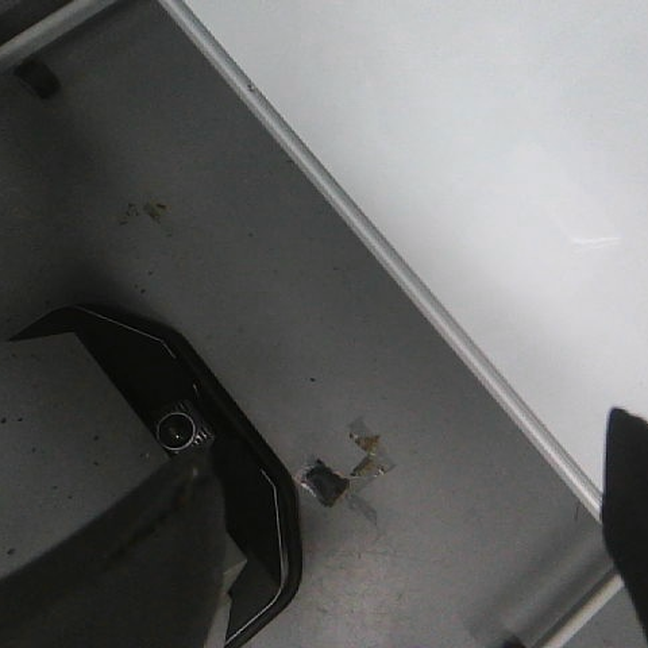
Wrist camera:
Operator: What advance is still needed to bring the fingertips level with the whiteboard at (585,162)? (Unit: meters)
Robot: approx. 0.23 m
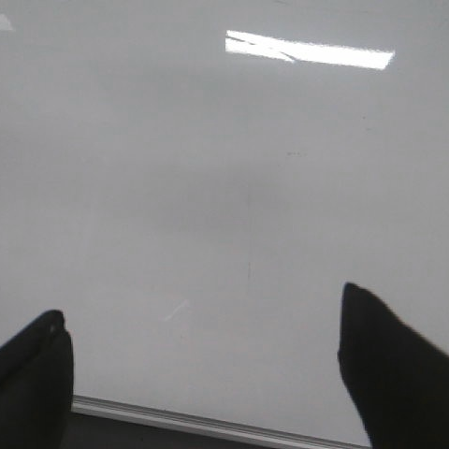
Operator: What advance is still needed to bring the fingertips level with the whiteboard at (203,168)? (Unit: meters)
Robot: approx. 0.23 m
